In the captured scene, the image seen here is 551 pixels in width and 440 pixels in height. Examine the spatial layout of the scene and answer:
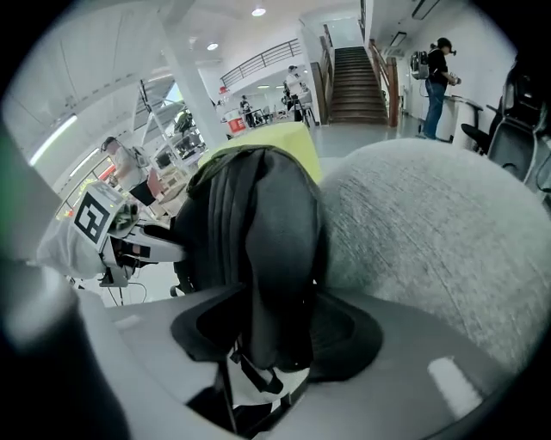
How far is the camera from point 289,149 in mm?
472

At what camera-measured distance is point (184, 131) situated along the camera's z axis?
1324mm

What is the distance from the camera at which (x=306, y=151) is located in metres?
0.54

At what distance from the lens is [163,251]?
161 mm

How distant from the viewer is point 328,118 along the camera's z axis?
2.31m

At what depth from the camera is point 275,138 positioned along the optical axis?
437 millimetres

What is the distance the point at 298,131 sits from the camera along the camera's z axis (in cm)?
48.1

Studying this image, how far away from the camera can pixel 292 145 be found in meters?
0.47

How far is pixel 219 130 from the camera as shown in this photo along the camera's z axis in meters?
1.54
